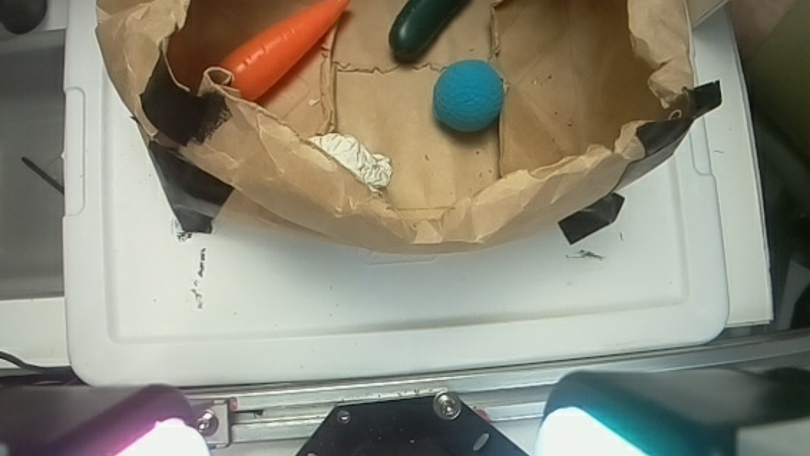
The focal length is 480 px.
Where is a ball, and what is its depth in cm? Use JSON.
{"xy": [470, 98], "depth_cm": 26.6}
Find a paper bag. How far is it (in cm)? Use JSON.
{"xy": [346, 192], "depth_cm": 16.6}
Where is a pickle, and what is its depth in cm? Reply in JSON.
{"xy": [433, 7], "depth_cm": 28.0}
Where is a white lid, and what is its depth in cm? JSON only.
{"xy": [390, 303], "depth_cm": 28.4}
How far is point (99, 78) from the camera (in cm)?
29.2
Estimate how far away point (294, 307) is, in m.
0.283
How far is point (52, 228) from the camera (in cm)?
29.7
